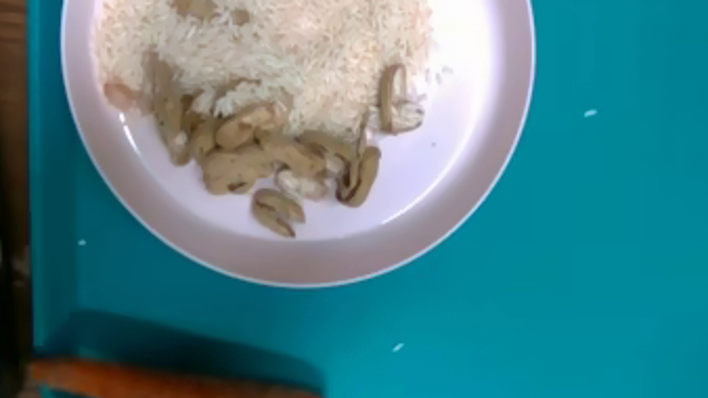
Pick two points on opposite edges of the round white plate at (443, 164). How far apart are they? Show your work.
Actual size ≈ 18.5 cm
Opposite edges: (63, 64), (533, 64)
Apparent size = 533 - 63 = 470 px
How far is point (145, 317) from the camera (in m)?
0.296
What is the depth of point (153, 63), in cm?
26.5
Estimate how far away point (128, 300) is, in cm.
29.4
